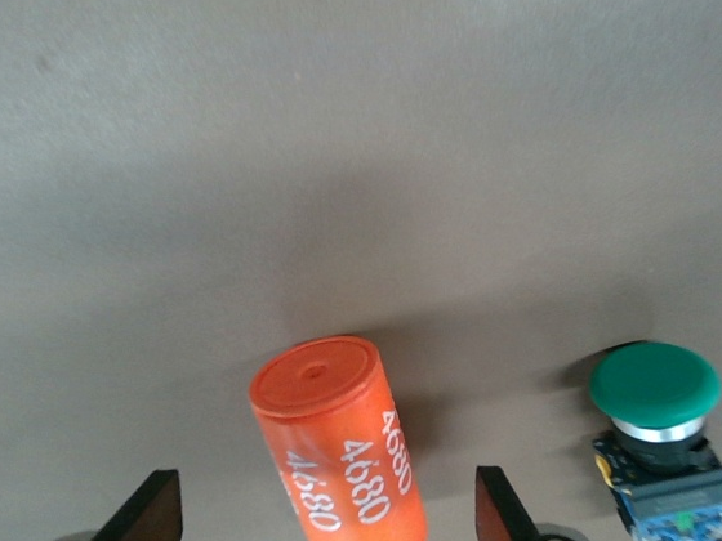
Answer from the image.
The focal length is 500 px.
The orange cylinder at 341,457 is at a depth of 6 inches.
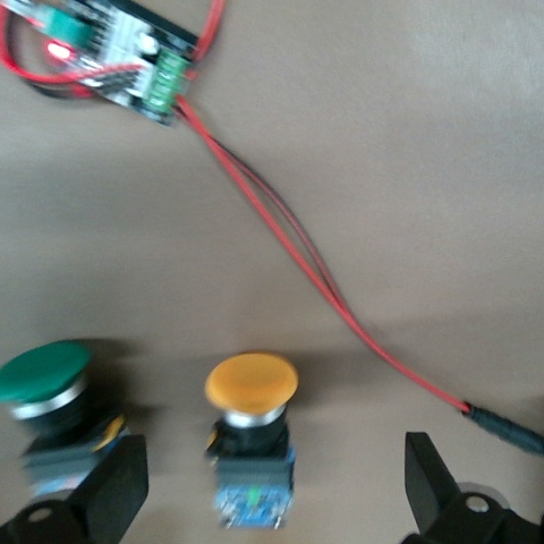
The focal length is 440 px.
The small circuit board at 110,51 is at a depth of 6 inches.
